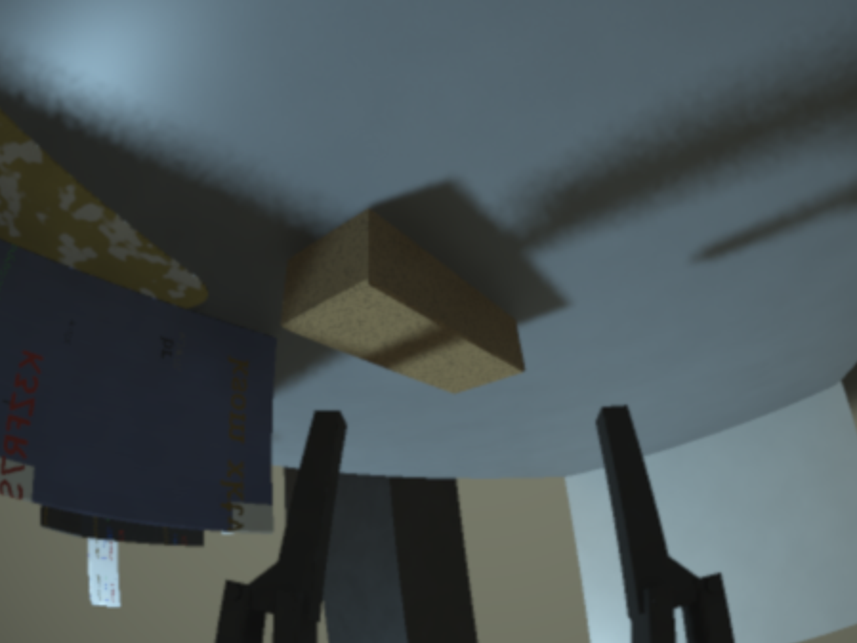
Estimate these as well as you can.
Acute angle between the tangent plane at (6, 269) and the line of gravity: 0 degrees
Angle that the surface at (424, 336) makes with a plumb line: 90 degrees
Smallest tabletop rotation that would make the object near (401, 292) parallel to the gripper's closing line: 59 degrees
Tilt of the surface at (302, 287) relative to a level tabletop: 90 degrees
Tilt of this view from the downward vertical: 63 degrees
